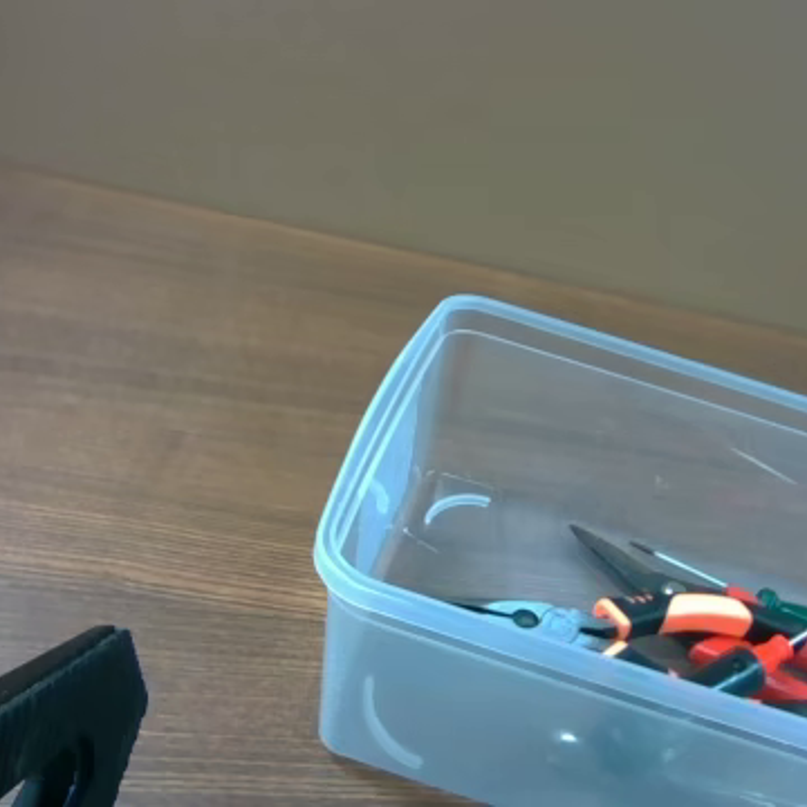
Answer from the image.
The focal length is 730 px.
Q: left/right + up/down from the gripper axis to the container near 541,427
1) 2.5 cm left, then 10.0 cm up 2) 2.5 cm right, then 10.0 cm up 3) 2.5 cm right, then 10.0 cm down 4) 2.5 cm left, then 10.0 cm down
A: 3
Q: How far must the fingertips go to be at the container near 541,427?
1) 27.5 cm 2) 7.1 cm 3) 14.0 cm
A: 1
